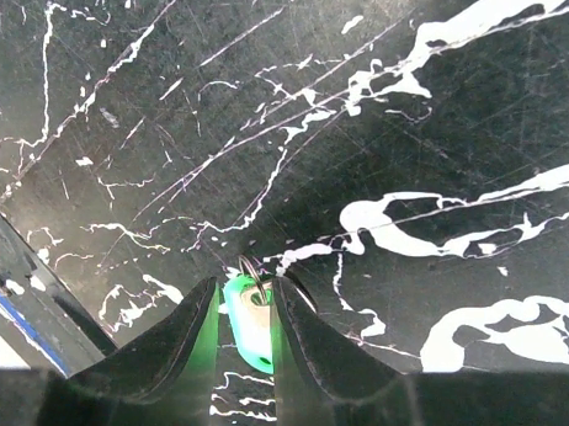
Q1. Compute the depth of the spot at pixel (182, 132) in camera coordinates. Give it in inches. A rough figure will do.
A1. 6 inches, roughly.

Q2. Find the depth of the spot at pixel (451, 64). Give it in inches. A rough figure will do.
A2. Looks like 4 inches.

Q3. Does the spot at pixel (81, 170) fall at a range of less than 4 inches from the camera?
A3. No

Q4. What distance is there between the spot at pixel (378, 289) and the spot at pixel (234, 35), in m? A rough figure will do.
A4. Somewhere around 0.08 metres.

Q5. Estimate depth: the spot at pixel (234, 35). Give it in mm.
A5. Looks like 116 millimetres.

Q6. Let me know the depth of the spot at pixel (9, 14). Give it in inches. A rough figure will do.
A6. I'd say 6 inches.

